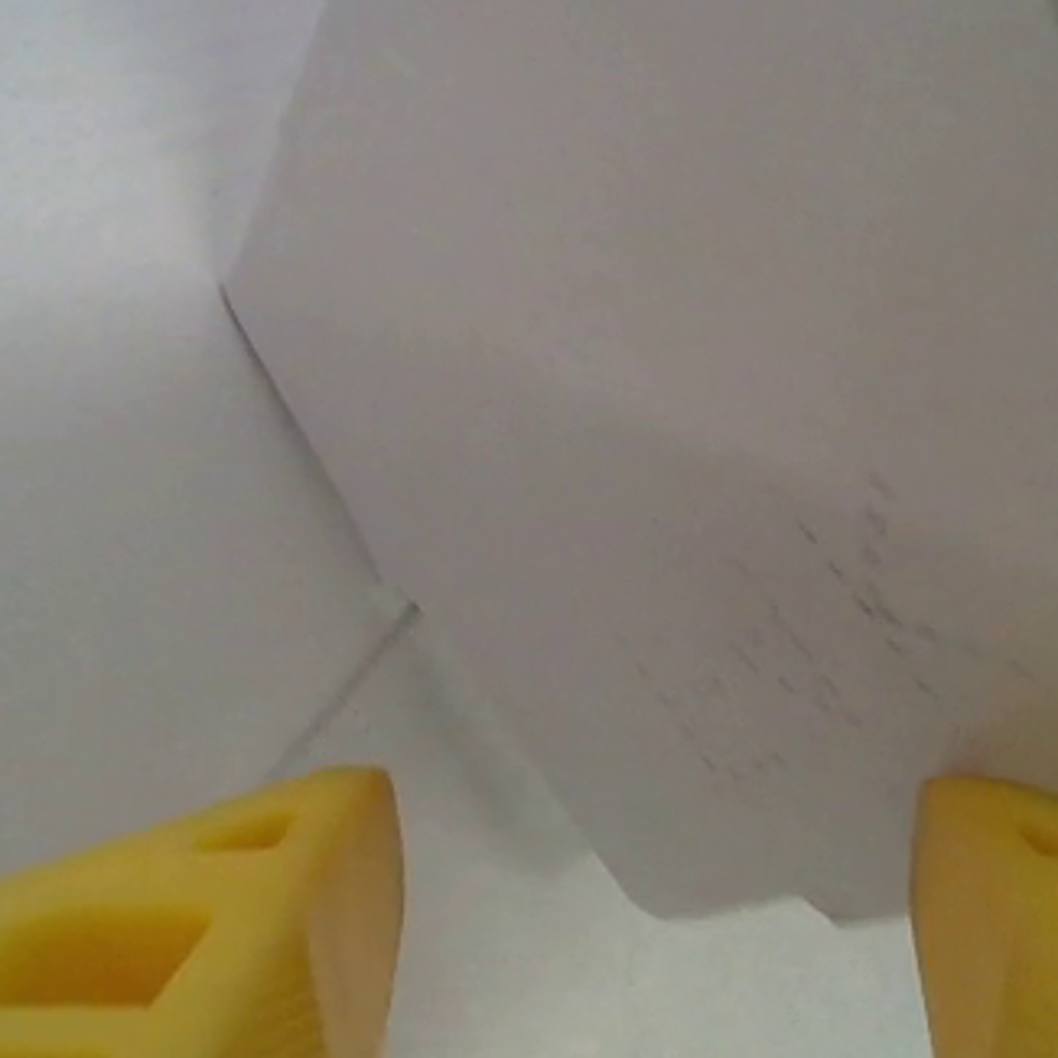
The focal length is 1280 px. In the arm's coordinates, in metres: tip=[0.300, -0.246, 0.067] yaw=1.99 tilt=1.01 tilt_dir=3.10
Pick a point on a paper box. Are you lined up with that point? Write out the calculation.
Paper box: pixel (750, 336)
Spot straight below the gripper: (398, 854)
Gap right in the picture ≈ -0.008 m (measured parallel to the ground, though from here the point appears right of the landing spot)
Gap up in the picture ≈ 0.030 m
Picture right, in the arm's axes = (cos(yaw), sin(yaw)) = (cos(1.99), sin(1.99)) = (-0.407, 0.913)
Picture up, in the arm's axes = (-sin(yaw), cos(yaw)) = (-0.913, -0.407)
Move = gap right × picture right + gap up × picture up = -0.008 × (-0.407, 0.913) + 0.030 × (-0.913, -0.407) = (-0.024, -0.020) m
New position = tip + move = (0.300, -0.246) + (-0.024, -0.020) = (0.276, -0.266) m
Distance to move = √((-0.024)² + (-0.020)²) = 0.031 m
Lined up (within 0.02 m)? 0.031 ≥ 0.02, so no
